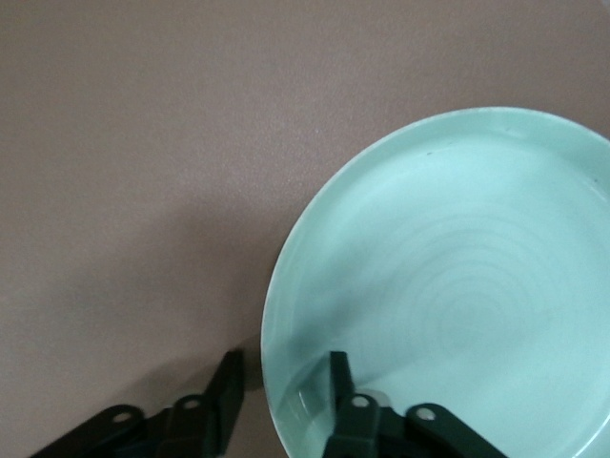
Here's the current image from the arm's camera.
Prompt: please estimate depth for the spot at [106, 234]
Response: 15 centimeters

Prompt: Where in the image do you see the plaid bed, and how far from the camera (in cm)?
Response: no plaid bed in view

